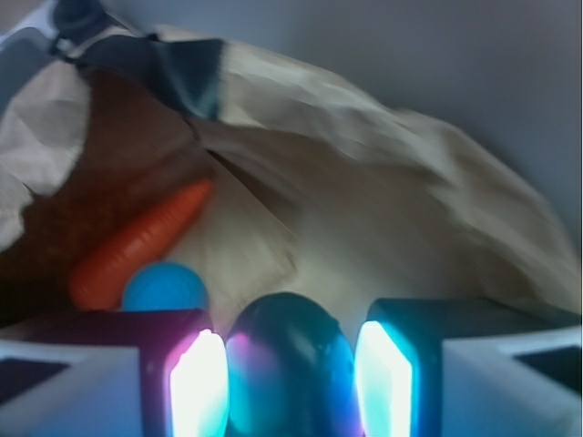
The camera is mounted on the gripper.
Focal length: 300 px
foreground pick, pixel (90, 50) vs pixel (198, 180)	Pixel (90, 50)
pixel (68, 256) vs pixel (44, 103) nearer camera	Pixel (44, 103)
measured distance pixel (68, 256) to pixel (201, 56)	0.137m
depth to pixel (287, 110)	0.077m
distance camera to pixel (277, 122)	0.078m
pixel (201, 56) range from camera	0.072m
